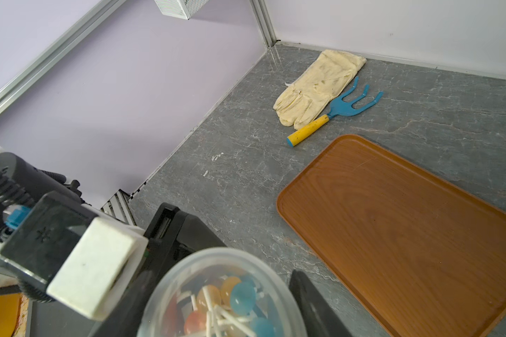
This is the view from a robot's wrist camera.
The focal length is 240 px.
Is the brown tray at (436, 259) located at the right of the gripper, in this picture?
Yep.
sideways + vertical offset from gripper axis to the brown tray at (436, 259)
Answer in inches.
right: 12.0; down: 7.3
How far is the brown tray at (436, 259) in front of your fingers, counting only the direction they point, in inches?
6.9
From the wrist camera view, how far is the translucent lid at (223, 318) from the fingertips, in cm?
1.4
